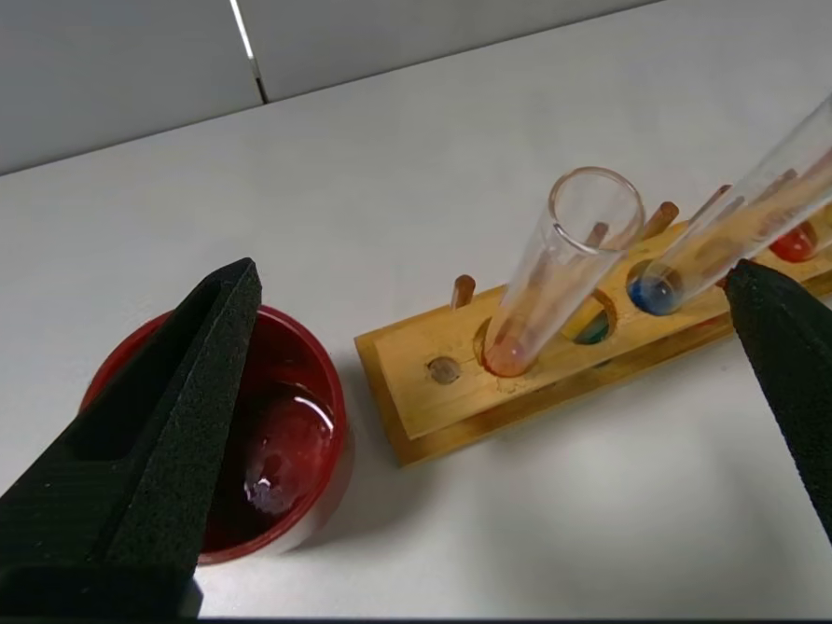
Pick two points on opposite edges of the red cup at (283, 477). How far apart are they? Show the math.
Physical span ~ 6.5 cm
Opposite edges: (266, 552), (316, 340)
Apparent span = sqrt((316 - 266)**2 + (552 - 340)**2) = 218 px
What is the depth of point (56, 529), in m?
0.065
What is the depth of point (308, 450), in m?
0.267
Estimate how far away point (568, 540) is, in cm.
26.4
